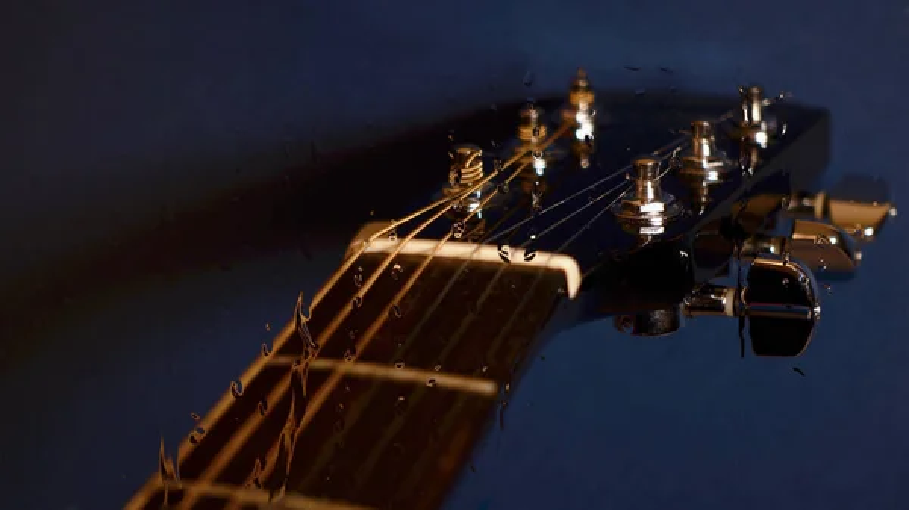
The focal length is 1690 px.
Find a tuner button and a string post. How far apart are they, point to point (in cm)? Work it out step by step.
Tuner button: pixel (849, 206), depth ≈ 35.9 cm
String post: pixel (582, 117), depth ≈ 38.4 cm
Difference in the image plane ≈ 5.9 cm
Depth difference = 38.4 − 35.9 = 2.5 cm
Distance = √(difference in the image plane² + depth difference²) = √(5.9² + 2.5²) = 6.4 cm
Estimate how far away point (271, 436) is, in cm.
27.7
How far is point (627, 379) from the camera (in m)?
0.449
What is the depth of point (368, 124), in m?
0.409
